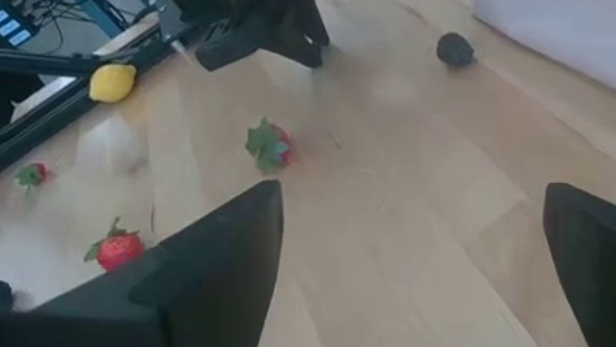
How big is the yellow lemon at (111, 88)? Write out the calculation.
Physical size ≈ 4.7 cm
Opposite edges: (110, 103), (114, 64)
Size in the image = √((114 - 110)² + (103 - 64)²) = 39 px
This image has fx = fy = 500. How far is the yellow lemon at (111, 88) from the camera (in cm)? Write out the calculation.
Distance from the camera = focal length · physical size / size in the image = 500 · 4.7 / 39 = 60.3 cm
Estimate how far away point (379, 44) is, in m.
0.458
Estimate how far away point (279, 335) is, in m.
0.292
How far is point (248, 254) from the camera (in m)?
0.081
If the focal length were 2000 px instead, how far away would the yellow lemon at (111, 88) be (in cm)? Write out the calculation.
Distance from the camera = focal length · physical size / size in the image = 2000 · 4.7 / 39 = 241.0 cm
